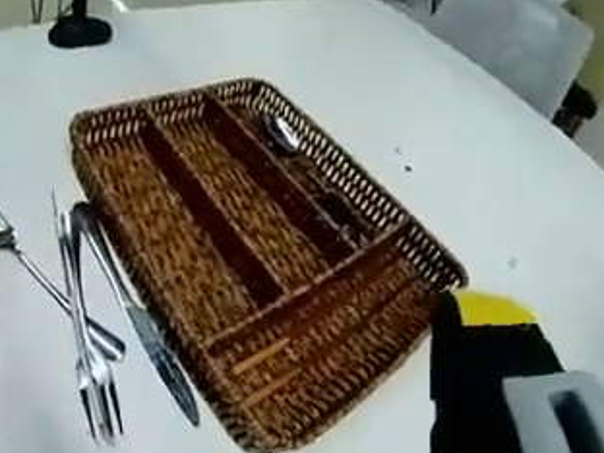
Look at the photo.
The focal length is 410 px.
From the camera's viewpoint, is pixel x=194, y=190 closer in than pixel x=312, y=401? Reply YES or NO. NO
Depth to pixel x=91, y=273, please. 312mm
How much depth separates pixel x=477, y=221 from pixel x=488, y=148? 142mm
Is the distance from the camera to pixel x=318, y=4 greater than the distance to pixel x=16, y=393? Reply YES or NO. YES
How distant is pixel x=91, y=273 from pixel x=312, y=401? 209mm
